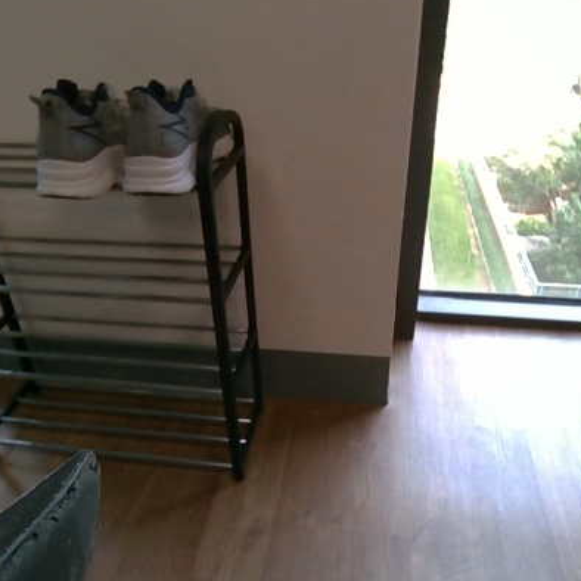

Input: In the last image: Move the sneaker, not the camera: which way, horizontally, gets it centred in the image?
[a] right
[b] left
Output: a
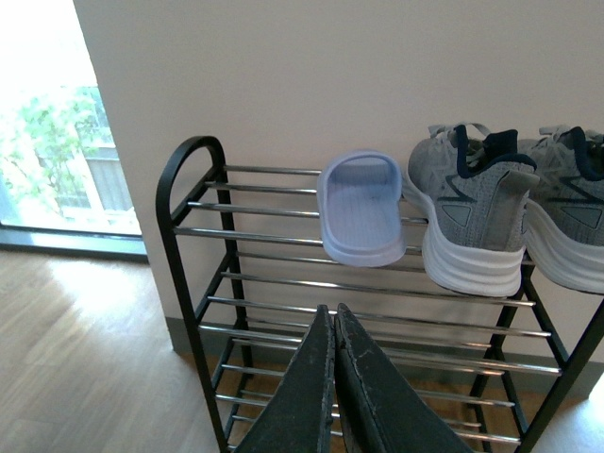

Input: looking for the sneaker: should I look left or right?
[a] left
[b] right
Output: b
